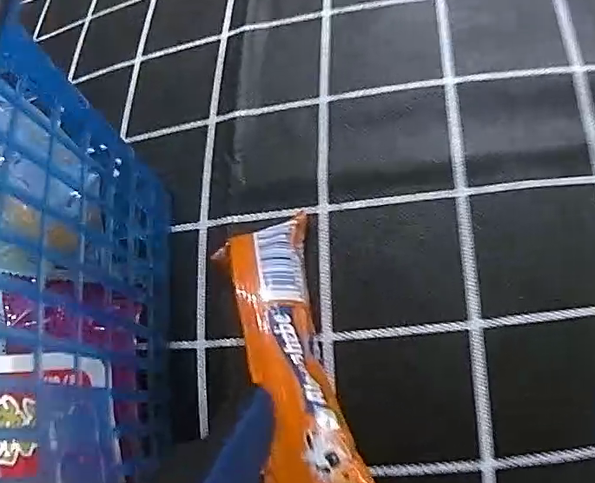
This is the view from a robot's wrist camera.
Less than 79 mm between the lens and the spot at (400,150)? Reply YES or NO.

NO

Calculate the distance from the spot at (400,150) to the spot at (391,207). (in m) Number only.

0.022

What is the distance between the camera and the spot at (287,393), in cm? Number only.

14.9

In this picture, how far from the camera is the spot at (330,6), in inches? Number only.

8.7

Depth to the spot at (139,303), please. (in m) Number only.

0.182

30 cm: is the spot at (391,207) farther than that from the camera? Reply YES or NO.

NO

